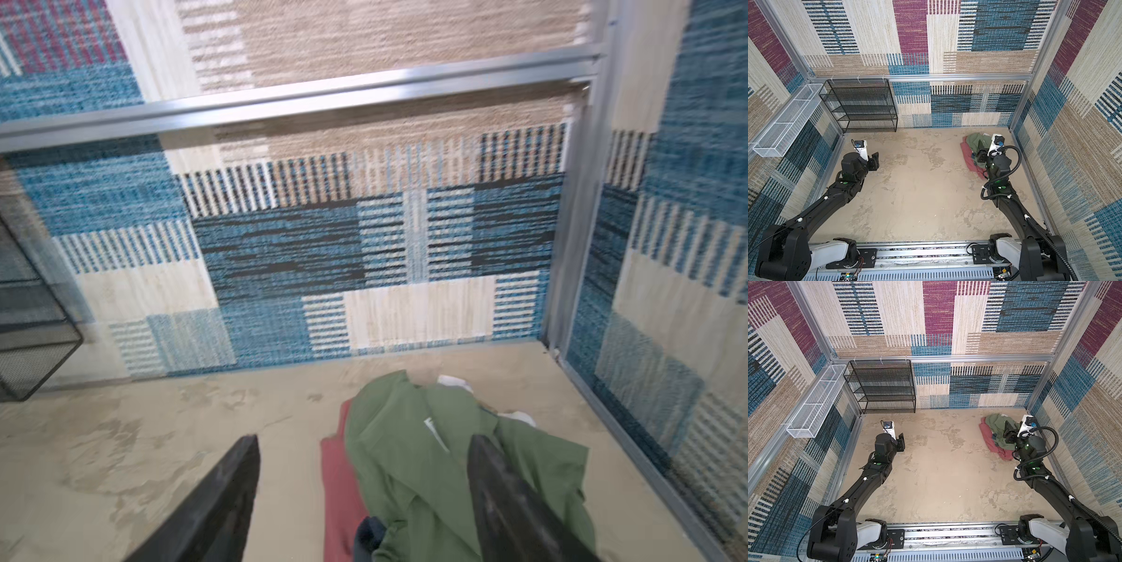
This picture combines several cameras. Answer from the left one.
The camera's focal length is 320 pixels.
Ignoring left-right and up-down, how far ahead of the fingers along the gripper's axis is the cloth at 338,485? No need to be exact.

approx. 15 cm

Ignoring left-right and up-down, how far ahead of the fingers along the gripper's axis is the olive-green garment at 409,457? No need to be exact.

approx. 12 cm

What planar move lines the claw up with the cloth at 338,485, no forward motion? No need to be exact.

2 cm to the left, 25 cm down

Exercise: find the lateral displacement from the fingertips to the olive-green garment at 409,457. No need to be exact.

4 cm to the right

